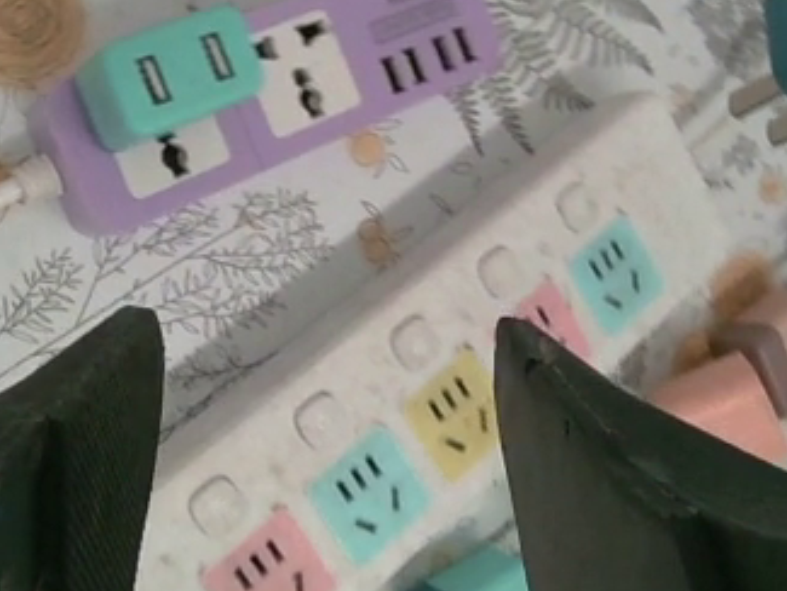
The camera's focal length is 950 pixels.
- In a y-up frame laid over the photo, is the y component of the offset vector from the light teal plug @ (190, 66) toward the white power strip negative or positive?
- negative
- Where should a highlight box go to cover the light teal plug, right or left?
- left
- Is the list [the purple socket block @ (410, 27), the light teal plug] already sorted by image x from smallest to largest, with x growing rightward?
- no
